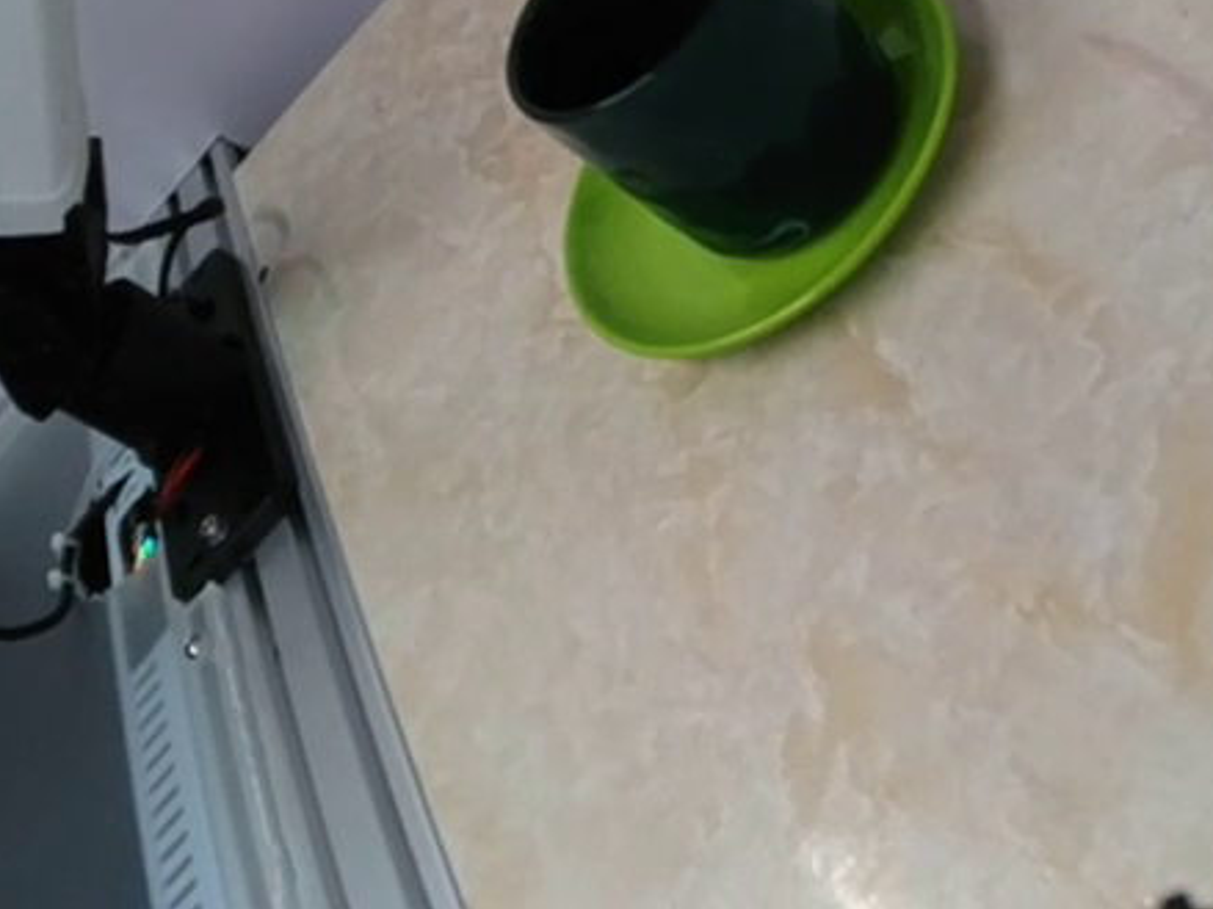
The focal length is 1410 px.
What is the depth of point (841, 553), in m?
0.355
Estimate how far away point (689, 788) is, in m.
0.343
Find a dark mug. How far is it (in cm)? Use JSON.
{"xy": [686, 48], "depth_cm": 35.3}
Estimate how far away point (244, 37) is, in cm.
73.9
